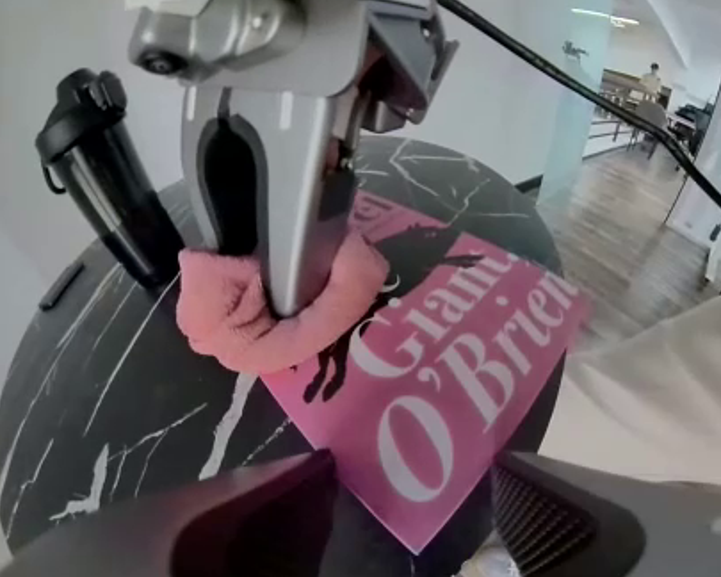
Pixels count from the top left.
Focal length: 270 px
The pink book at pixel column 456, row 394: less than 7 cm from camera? No
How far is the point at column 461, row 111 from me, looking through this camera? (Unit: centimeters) Looks like 96.6 cm.
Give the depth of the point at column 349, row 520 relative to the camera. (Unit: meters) I'd say 0.095 m.
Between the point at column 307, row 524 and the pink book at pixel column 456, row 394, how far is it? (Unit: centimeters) roughly 7.5 cm
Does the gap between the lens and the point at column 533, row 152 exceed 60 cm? Yes
